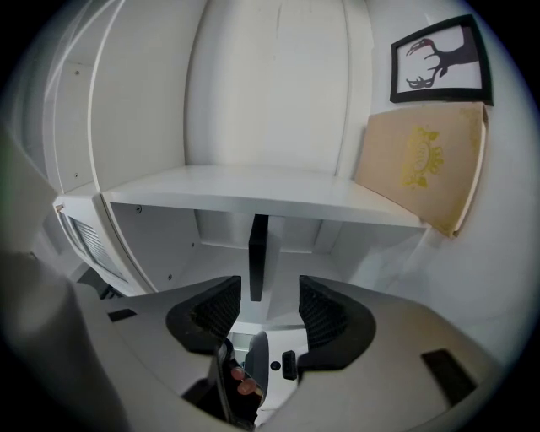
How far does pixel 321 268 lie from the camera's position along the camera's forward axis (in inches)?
14.97

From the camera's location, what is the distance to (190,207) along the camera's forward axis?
11.2 centimetres

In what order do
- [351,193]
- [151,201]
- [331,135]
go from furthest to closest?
1. [331,135]
2. [351,193]
3. [151,201]

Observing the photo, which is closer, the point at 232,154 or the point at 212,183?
the point at 212,183

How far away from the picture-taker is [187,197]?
0.108m

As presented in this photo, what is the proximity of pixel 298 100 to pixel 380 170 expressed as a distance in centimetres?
25.0

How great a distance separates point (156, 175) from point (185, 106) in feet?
0.766

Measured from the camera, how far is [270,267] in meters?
0.149

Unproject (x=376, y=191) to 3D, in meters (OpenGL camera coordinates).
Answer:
(0.202, 0.043, -0.196)

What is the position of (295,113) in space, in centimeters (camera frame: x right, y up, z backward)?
(6.6, 25.2, -26.7)

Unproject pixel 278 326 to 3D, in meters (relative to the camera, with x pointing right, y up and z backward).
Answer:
(0.020, -0.258, -0.238)

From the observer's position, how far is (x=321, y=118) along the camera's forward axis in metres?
0.267

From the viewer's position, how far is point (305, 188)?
15.0 centimetres

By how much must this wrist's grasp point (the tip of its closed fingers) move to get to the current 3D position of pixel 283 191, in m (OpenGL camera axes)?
(0.021, 0.076, -0.022)

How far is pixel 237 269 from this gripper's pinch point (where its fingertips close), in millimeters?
287

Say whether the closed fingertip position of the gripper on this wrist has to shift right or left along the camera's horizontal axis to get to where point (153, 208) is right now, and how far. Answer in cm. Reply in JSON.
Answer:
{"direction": "left", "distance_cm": 23.1}

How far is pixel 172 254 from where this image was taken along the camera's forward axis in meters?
0.275

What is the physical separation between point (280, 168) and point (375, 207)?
240 millimetres

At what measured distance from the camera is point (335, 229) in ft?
1.309

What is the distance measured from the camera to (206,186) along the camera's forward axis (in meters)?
0.128

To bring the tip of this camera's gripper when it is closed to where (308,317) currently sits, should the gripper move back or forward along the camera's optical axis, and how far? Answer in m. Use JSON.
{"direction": "back", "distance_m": 0.031}

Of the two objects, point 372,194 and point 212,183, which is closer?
point 212,183

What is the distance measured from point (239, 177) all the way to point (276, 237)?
103 millimetres

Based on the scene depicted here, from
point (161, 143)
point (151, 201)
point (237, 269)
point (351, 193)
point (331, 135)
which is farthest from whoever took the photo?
point (237, 269)

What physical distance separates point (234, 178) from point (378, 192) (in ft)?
0.822

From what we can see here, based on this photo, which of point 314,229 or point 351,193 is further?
point 314,229

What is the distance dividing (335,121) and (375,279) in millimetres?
399
